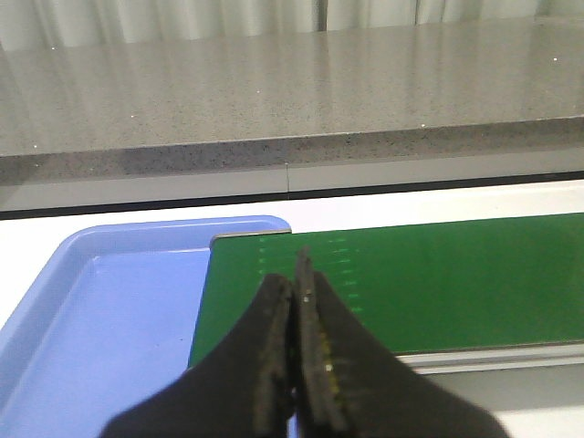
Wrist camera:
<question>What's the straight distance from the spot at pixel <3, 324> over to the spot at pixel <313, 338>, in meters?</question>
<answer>0.472 m or so.</answer>
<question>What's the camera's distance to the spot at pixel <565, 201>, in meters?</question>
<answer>It's 0.582 m away.</answer>
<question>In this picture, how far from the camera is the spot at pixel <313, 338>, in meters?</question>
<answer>It's roughly 0.080 m from the lens.</answer>
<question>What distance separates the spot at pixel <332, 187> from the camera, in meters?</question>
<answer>Approximately 0.610 m.</answer>
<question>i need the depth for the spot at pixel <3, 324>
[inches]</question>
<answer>17.5 in from the camera.</answer>
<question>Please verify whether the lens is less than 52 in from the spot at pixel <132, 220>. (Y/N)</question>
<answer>Y.</answer>
